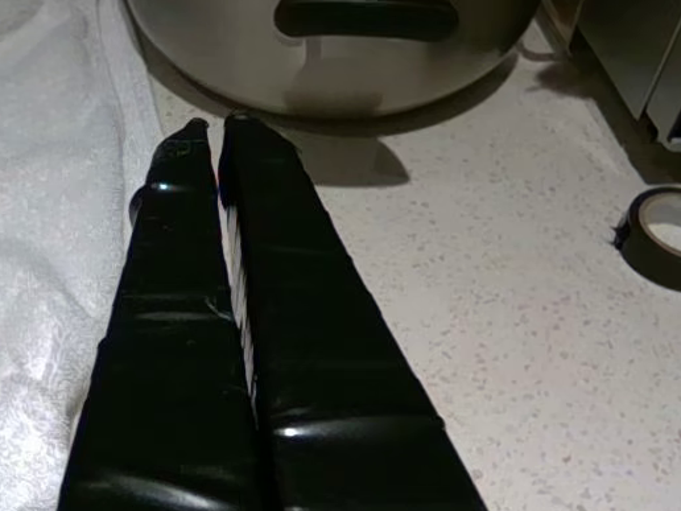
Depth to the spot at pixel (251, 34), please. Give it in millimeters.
Approximately 414 millimeters
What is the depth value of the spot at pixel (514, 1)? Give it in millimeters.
Approximately 443 millimeters
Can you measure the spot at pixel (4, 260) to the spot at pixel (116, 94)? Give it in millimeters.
Approximately 134 millimeters
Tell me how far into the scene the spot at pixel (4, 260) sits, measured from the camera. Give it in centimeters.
Approximately 37.4 centimeters
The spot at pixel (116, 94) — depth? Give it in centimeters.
Approximately 46.5 centimeters
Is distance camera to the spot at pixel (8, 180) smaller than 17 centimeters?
No
